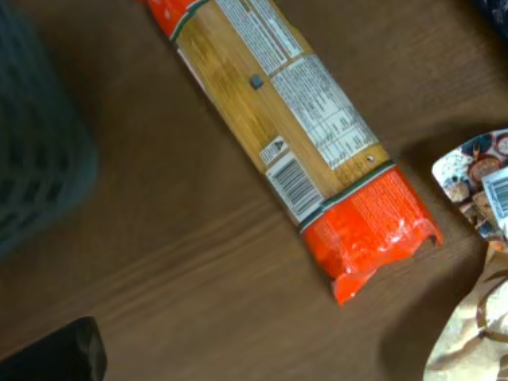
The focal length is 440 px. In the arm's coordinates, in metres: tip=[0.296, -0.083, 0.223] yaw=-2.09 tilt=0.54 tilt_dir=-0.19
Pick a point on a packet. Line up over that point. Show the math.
Packet: pixel (358, 213)
Going straight down, the gripper lands at: (379, 256)
Error right in the image ~ -0.013 m
Error up in the image ~ 0.029 m
Image right, in the arm's axes = (cos(yaw), sin(yaw)) = (cos(-2.09), sin(-2.09)) = (-0.496, -0.868)
Image up, in the arm's axes = (-sin(yaw), cos(yaw)) = (0.868, -0.496)
Move = error right * image right + error up * image up = -0.013 * (-0.496, -0.868) + 0.029 * (0.868, -0.496) = (0.032, -0.003) m
Target = tip + move = (0.296, -0.083) + (0.032, -0.003) = (0.328, -0.086) m
Length of the move = sqrt(0.032**2 + (-0.003)**2) = 0.032 m
Already lined up (within 0.02 m)? 0.032 >= 0.02, so no
